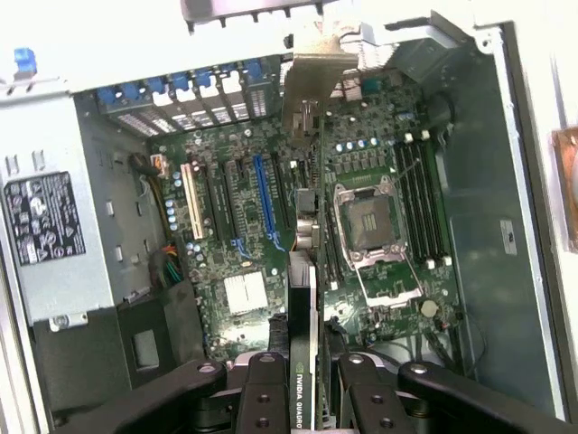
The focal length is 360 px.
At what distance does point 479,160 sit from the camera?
0.33 metres

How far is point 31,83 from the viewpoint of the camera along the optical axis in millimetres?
266

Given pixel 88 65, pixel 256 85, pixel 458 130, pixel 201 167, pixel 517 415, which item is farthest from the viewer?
pixel 201 167

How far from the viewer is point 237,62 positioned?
29.8cm

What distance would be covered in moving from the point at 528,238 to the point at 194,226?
31.9 cm

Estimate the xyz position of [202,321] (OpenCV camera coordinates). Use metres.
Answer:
(-0.100, 0.117, 0.415)

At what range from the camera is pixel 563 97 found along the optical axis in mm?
270

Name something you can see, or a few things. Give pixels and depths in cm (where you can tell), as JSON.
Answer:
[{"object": "empty processor socket", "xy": [372, 217], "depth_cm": 41.8}, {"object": "gpu", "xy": [305, 272]}]

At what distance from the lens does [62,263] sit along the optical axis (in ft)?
0.88

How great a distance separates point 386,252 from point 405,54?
21.1cm

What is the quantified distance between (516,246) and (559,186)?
2.23 inches

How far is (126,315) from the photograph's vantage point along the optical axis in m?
0.27

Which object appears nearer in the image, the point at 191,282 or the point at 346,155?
the point at 191,282

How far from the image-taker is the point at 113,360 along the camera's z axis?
0.877 ft

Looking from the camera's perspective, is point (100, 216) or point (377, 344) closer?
point (100, 216)

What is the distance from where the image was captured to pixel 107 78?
0.26 meters

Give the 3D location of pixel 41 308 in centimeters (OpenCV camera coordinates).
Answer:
(-18.7, 6.6, 26.6)

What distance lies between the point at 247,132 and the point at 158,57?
0.524ft
